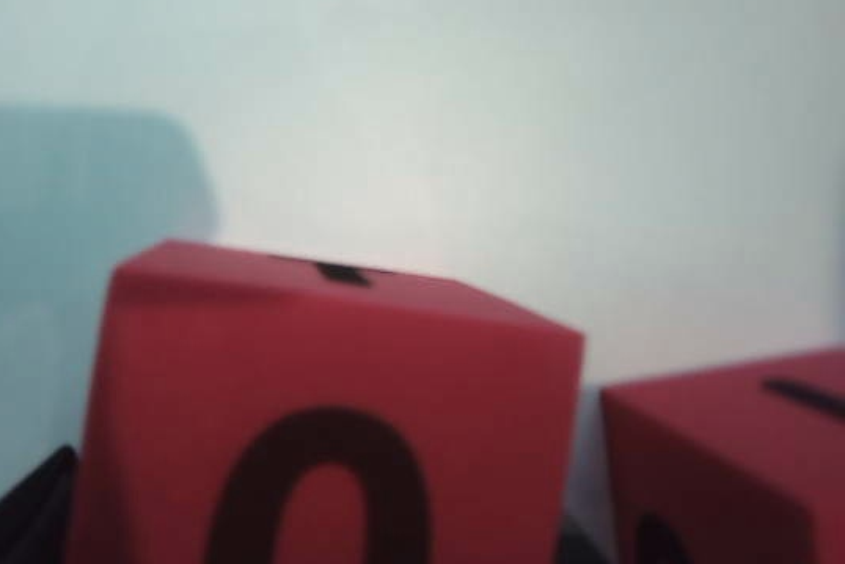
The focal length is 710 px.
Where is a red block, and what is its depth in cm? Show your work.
Location: (296, 412)
Opposite edges: (92, 399), (565, 464)
Size in pixels = sqrt((565 - 92)^2 + (464 - 399)^2) = 477 px
Actual size ≈ 5.0 cm
Distance = focal length * actual size / size in pixels = 710 * 5.0 / 477 = 7.4 cm
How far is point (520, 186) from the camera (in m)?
0.131
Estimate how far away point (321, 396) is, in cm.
7.4
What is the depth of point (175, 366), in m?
0.071
